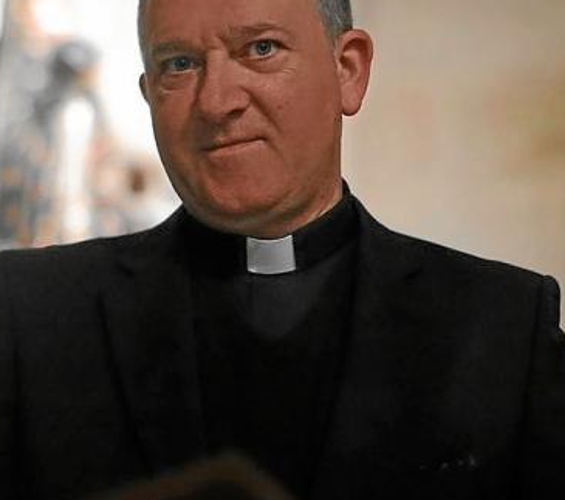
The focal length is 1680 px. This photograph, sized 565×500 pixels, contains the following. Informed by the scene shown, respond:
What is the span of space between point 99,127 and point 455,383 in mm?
2523

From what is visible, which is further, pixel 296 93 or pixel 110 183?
pixel 110 183

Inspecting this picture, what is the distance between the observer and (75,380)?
217cm

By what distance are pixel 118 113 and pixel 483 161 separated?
108cm

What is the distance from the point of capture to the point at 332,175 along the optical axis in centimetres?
234

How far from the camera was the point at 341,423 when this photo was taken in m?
2.11

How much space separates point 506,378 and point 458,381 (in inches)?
2.4

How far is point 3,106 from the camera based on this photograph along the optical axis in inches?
170

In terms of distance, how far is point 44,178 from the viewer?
14.1 ft

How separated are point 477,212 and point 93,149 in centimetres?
116

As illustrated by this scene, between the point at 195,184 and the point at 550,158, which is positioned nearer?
the point at 195,184

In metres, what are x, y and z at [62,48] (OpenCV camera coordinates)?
(-0.58, -0.53, 4.42)

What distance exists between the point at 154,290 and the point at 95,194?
2.28 m

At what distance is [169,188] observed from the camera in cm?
488

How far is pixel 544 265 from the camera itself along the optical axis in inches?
187

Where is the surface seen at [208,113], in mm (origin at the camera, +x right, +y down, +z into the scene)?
(-96, -175, 2157)

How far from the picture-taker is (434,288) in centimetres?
229

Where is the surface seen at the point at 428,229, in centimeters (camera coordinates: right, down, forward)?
(43, -6, 499)

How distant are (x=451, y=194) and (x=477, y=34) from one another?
19.6 inches

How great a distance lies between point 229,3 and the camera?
2.20 metres

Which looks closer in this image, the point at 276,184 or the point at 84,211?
the point at 276,184
